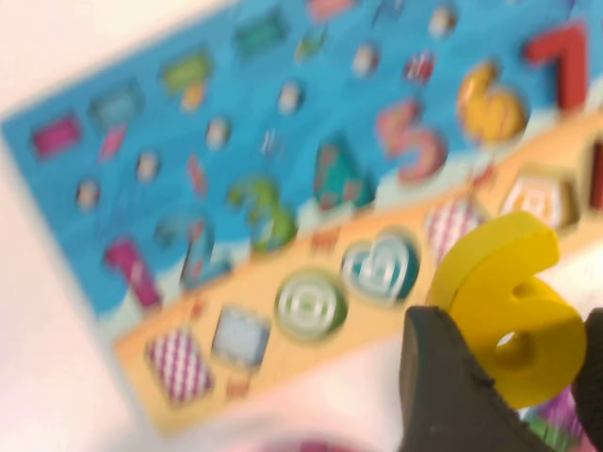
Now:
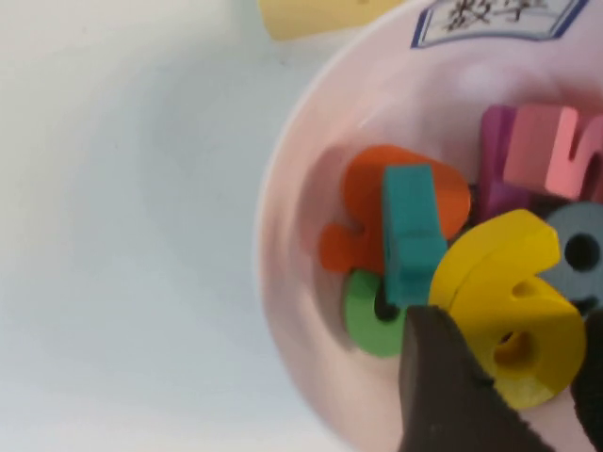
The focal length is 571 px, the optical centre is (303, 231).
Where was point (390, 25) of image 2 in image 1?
out of view
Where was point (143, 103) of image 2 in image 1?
out of view
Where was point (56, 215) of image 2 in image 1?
out of view
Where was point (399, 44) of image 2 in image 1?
out of view
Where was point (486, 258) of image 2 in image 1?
moved
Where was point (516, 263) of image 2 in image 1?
moved
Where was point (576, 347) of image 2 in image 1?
moved
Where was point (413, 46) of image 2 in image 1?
out of view
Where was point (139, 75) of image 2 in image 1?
out of view
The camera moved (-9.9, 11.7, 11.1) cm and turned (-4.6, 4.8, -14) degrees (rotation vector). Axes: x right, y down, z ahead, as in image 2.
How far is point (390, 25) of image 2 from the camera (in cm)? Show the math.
In image 1: out of view, so can't triangulate
Depth ≈ 13.7 cm
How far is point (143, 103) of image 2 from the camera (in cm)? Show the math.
In image 1: out of view, so can't triangulate
Depth ≈ 18.2 cm
